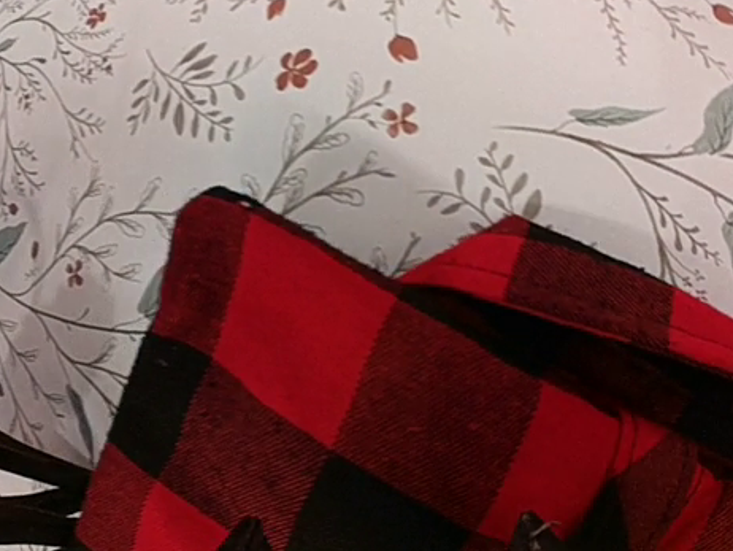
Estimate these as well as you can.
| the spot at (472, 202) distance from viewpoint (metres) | 0.158 |
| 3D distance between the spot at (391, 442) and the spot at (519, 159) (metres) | 0.090 |
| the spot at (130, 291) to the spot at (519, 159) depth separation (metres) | 0.041 |
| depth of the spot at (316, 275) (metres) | 0.125 |
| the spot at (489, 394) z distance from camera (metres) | 0.113 |
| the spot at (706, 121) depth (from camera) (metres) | 0.137 |
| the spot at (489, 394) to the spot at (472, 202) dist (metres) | 0.065 |
